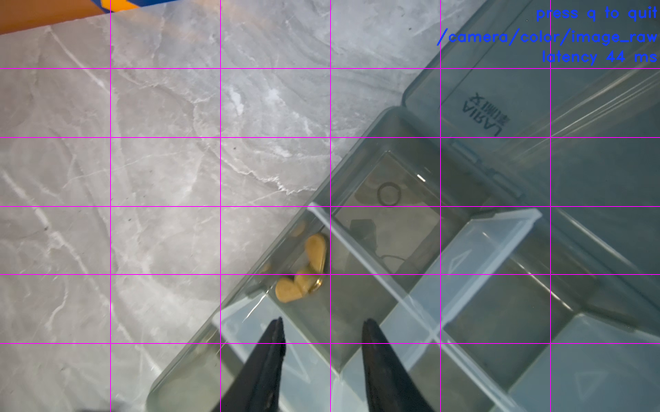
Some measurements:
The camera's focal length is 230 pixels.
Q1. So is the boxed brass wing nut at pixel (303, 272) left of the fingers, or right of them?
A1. left

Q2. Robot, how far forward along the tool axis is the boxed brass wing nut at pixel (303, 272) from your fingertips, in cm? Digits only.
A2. 5.0

